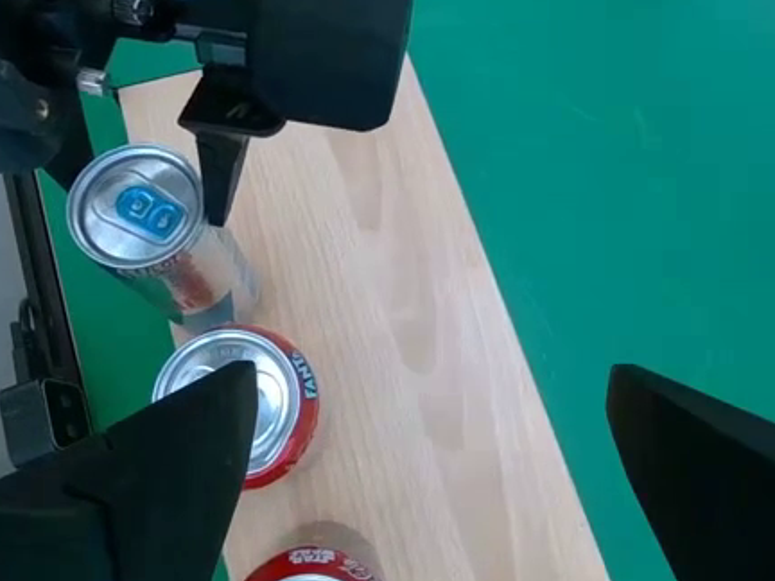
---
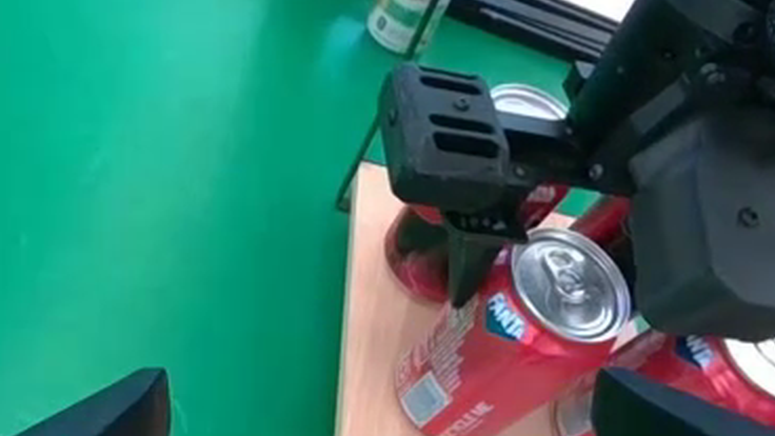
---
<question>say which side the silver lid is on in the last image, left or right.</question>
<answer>right</answer>
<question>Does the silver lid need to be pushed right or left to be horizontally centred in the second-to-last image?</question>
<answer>right</answer>
